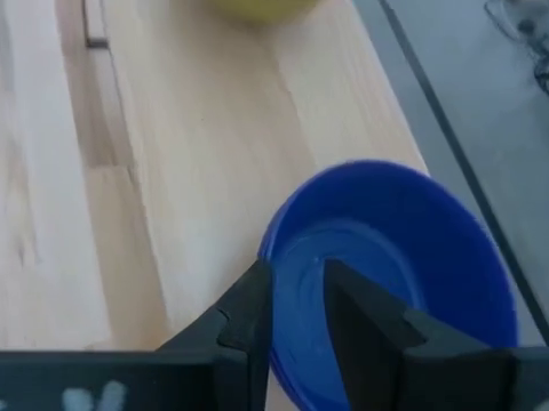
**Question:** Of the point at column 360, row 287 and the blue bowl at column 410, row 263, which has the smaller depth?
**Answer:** point at column 360, row 287

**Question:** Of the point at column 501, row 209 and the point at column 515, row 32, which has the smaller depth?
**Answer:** point at column 501, row 209

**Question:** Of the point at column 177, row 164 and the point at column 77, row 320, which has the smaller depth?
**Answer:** point at column 177, row 164

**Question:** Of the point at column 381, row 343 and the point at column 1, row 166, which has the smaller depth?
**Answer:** point at column 381, row 343

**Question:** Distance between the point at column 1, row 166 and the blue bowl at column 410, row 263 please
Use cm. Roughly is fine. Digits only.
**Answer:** 33

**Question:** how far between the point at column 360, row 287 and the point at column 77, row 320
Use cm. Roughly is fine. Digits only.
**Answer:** 27

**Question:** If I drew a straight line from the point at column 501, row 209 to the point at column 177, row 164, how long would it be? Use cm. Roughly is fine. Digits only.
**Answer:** 199

